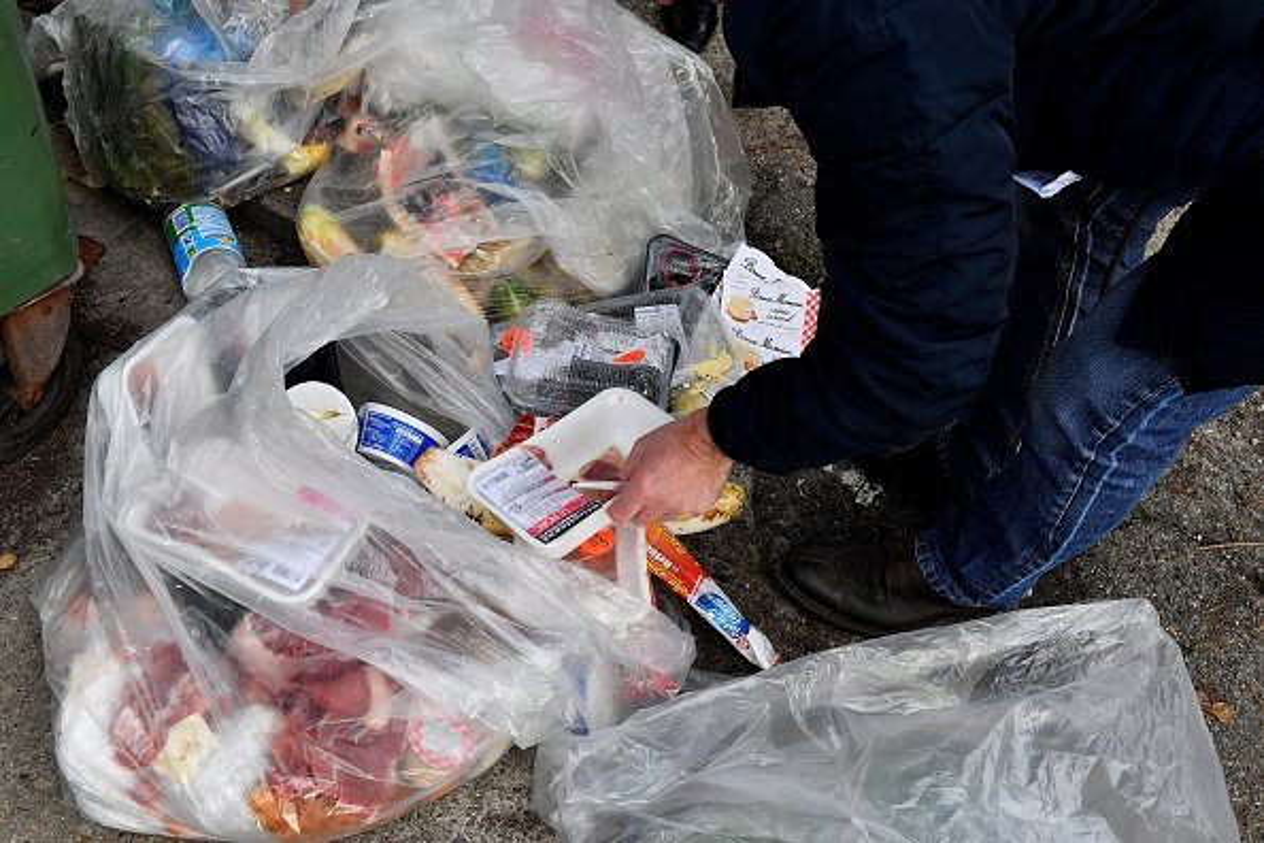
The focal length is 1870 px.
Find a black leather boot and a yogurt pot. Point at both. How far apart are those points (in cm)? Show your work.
Black leather boot: at (865, 588), depth ≈ 220.9 cm
Yogurt pot: at (394, 437), depth ≈ 208.3 cm
Gap across the image ≈ 56.8 cm
Depth gap = 220.9 - 208.3 = 12.6 cm
Distance = √(gap across the image² + depth gap²) = √(56.8² + 12.6²) = 58.2 cm
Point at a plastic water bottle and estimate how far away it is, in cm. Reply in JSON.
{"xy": [201, 245], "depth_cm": 236.2}
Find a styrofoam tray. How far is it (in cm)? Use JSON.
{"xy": [562, 463], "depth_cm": 214.5}
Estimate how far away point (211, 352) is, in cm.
194.2
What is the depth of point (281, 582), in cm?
181.2
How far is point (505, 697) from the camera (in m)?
1.858
